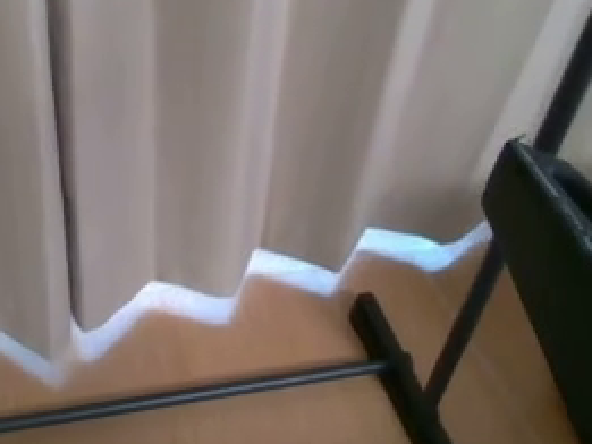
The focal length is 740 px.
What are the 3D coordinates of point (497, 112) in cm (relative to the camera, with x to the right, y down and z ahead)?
(26.3, -15.0, 106.2)

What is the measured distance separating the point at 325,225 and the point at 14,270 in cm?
44.3

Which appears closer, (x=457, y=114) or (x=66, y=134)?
(x=66, y=134)

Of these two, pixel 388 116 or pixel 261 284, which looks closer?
pixel 388 116

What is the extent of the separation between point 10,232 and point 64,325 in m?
0.18

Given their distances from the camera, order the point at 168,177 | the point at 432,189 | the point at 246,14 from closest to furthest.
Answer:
the point at 246,14 → the point at 168,177 → the point at 432,189

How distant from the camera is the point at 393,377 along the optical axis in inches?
41.45

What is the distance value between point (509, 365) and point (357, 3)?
56.6 cm

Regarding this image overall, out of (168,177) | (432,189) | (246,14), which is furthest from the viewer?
(432,189)

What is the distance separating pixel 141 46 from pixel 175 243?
1.047 ft

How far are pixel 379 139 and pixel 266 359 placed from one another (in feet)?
1.12

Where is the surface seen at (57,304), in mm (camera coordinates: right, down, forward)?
(-318, 110, 957)

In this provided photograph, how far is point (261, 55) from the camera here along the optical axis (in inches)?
33.65

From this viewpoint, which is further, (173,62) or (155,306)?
(155,306)

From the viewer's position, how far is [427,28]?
0.90m

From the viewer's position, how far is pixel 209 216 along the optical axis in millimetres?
985

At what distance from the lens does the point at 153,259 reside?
1058 mm

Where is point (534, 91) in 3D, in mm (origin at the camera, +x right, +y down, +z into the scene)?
(309, -177, 1064)

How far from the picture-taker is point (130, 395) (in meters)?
0.97

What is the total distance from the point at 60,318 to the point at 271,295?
1.082 feet

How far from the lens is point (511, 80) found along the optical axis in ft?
3.37

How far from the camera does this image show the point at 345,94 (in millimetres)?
952

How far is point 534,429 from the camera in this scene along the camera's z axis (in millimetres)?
1050
